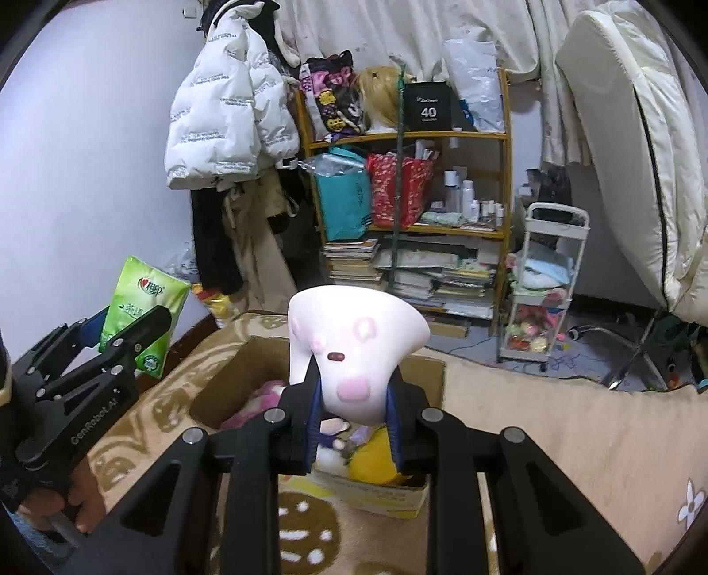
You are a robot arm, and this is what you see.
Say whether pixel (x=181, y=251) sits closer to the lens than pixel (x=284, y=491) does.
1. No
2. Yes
1. No
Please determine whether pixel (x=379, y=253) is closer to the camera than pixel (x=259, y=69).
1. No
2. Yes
1. No
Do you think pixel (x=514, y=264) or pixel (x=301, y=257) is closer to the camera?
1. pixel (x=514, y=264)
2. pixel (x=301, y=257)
1. pixel (x=514, y=264)
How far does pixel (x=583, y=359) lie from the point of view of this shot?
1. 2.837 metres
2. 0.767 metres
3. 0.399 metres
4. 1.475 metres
2. 0.767 metres
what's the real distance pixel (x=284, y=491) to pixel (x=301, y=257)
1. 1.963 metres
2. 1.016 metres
2. 1.016 metres
